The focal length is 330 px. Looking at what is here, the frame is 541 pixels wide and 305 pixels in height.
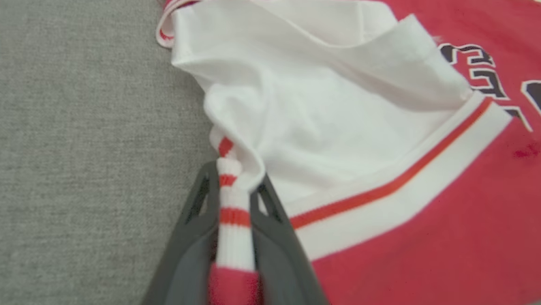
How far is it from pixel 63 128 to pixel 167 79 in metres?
0.05

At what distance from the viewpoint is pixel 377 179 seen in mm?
128

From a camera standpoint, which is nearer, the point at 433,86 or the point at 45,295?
the point at 45,295

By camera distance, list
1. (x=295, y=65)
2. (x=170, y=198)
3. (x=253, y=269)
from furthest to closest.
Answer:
(x=295, y=65) > (x=170, y=198) > (x=253, y=269)

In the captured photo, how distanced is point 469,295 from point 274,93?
0.10 metres

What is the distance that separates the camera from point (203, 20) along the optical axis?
140 millimetres

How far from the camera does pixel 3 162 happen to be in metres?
0.10

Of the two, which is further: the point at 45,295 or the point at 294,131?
the point at 294,131

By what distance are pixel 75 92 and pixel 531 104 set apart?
0.24 meters

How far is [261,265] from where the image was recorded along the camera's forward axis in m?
0.07

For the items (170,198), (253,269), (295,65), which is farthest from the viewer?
(295,65)

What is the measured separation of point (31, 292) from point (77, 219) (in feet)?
0.08

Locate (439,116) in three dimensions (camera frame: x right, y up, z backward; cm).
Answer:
(7.4, 1.6, -15.1)

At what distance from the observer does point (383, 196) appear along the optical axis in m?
0.12

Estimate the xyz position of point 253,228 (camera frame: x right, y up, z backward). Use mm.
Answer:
(-4, -18, -78)

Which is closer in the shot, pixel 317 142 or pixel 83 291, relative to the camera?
pixel 83 291

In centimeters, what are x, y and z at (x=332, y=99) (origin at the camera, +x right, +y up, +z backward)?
(2.5, 2.1, -13.4)

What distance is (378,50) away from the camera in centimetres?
13.8

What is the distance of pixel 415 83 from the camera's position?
145mm

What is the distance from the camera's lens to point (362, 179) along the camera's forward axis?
126mm

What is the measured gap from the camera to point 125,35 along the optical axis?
0.16 meters

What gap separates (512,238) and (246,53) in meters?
0.13
